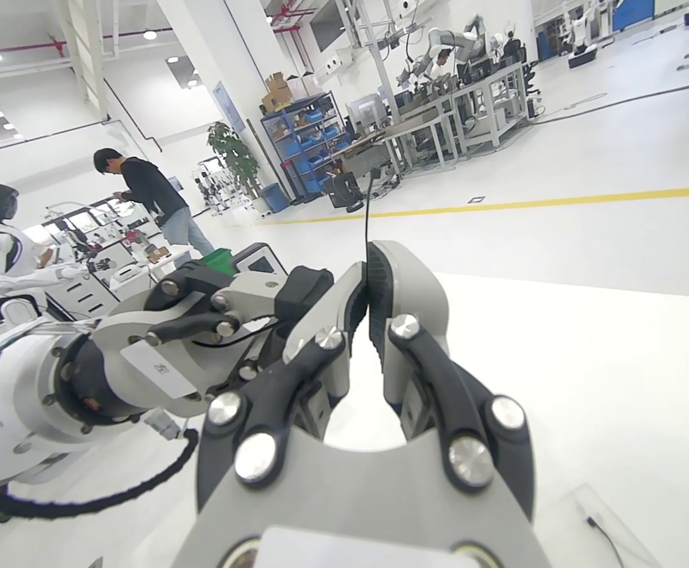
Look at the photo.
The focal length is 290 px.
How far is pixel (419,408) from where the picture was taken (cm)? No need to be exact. The depth is 8 cm.
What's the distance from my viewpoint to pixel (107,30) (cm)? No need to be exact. Depth: 472 cm.
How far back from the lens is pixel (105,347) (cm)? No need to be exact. Looks like 15 cm.
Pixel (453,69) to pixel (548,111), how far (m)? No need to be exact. I'd say 1.50 m.
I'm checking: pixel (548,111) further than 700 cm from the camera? No
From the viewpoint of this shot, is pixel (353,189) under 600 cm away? Yes
